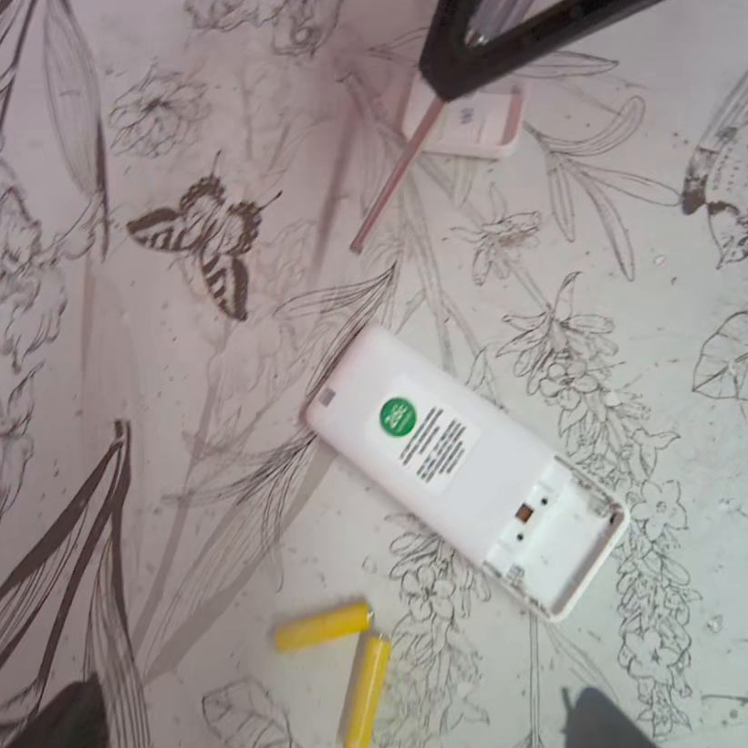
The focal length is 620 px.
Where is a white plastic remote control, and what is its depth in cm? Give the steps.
Pixel: (435, 445)
Endpoints: (333, 366), (596, 572)
Size in the image = sqrt((596 - 333)^2 + (572 - 366)^2) = 334 px
Actual size ≈ 13.1 cm
Depth = focal length * actual size / size in the image = 620 * 13.1 / 334 = 24.3 cm
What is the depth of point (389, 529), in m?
0.27
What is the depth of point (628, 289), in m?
0.26
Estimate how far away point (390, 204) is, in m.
0.30
